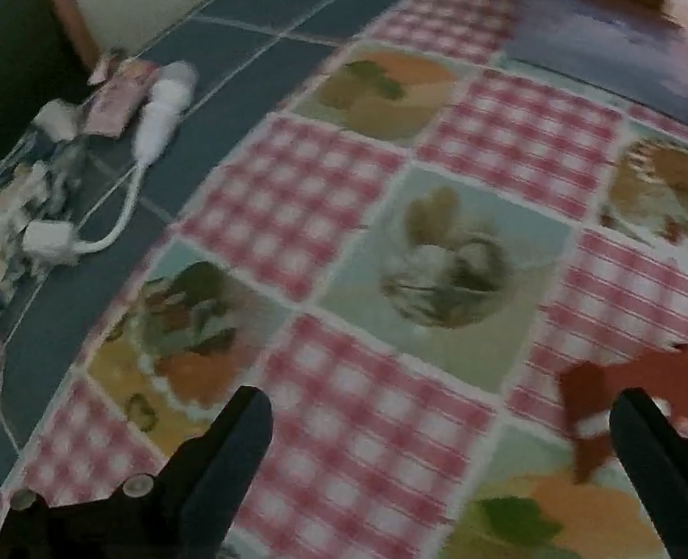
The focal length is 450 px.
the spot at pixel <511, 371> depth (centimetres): 21.7
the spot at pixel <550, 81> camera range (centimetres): 31.1
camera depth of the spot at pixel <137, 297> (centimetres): 29.4
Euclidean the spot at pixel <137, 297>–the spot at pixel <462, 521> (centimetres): 24.7
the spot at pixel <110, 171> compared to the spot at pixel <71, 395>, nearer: spot at pixel <71, 395>
